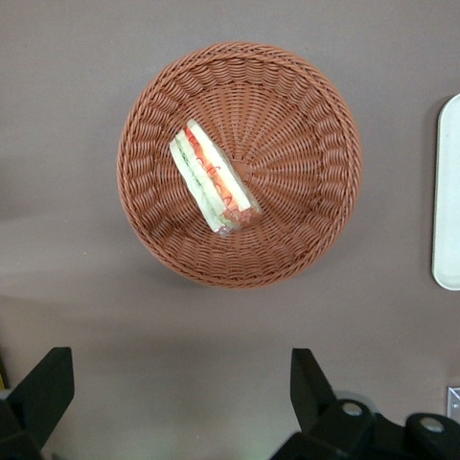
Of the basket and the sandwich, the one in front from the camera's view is the sandwich.
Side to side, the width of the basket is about 290 millimeters.
